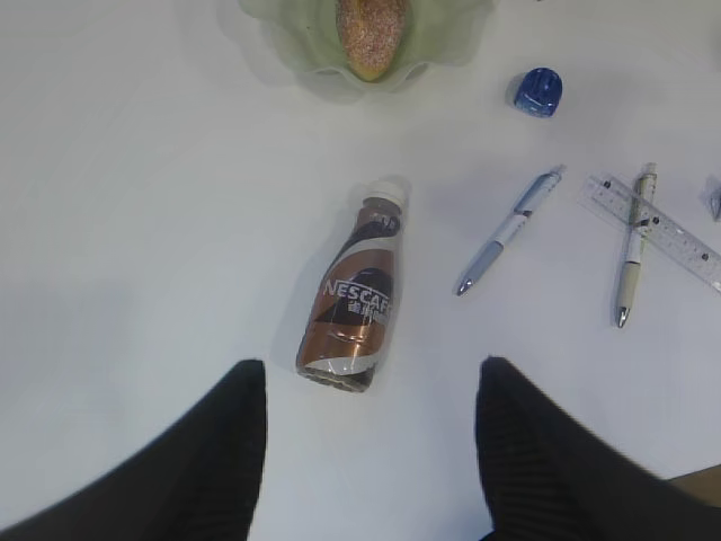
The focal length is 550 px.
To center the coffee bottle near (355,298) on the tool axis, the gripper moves 0.009 m left and 0.100 m down.
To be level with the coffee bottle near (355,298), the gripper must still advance 0.256 m.
